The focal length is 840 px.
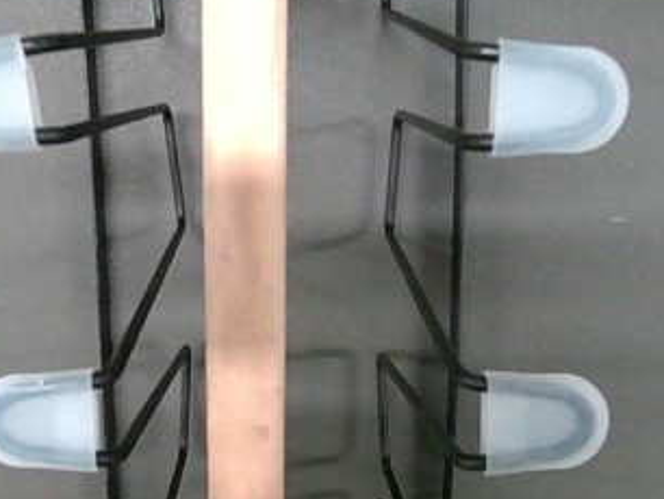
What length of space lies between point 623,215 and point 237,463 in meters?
0.22

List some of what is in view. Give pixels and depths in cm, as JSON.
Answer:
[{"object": "rod", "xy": [248, 194], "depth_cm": 13.3}]

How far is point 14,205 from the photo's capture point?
12.09 inches

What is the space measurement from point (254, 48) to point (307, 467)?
0.23m

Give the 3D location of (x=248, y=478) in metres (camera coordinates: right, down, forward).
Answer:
(-0.014, 0.039, 0.141)

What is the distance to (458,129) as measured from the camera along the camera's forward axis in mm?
311

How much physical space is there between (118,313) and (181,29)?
10.8 centimetres

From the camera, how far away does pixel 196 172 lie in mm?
309

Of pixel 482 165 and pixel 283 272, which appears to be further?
pixel 482 165

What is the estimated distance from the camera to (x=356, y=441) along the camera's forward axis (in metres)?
0.33

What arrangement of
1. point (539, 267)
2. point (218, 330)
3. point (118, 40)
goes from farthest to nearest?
point (539, 267), point (118, 40), point (218, 330)

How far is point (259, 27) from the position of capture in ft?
0.42

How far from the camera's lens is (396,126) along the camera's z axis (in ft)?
1.01

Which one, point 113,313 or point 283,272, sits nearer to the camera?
point 283,272

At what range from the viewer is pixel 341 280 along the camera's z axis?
31.7cm

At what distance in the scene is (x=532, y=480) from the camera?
0.33m

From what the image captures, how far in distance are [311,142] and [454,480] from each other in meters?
0.14

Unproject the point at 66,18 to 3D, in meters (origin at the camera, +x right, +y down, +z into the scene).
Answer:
(-0.096, -0.083, 0.298)
